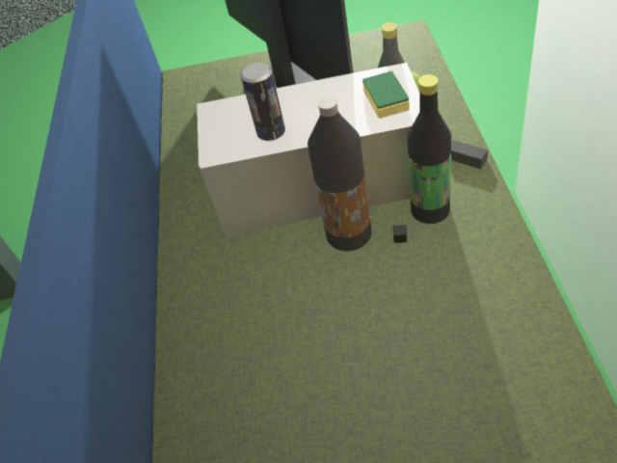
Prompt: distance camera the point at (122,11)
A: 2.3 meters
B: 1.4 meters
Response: B: 1.4 meters

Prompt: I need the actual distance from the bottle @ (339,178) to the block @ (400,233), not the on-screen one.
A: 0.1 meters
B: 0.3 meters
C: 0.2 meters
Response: C: 0.2 meters

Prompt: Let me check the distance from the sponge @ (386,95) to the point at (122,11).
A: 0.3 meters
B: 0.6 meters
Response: B: 0.6 meters

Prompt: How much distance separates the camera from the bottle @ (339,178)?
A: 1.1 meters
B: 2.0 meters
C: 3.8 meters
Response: A: 1.1 meters

